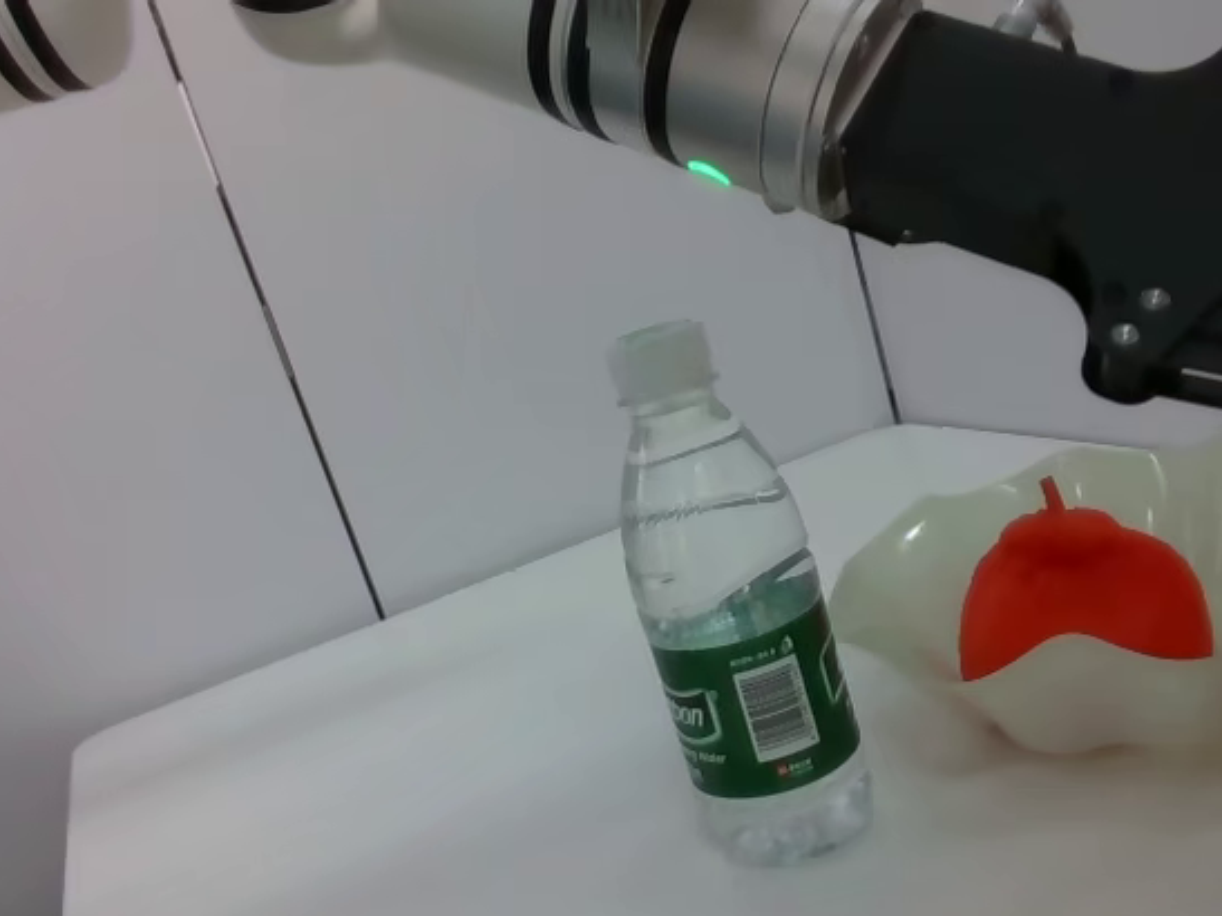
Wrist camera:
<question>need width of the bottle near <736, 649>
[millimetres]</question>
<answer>Approx. 60 millimetres</answer>
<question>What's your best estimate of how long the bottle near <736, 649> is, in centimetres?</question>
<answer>Approx. 17.8 centimetres</answer>
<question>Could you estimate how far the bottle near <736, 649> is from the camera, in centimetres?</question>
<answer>Approx. 42.0 centimetres</answer>
